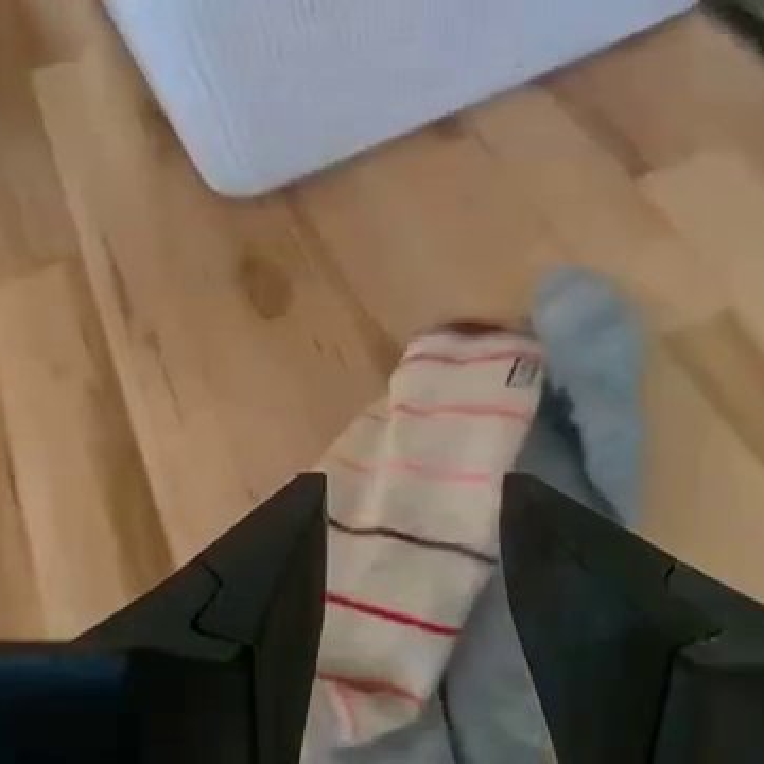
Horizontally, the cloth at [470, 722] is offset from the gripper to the right.
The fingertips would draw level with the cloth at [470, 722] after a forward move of 5 centimetres.
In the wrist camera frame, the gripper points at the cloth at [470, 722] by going down.
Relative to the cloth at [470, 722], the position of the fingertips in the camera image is higher.
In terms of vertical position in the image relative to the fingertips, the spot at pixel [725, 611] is further down.
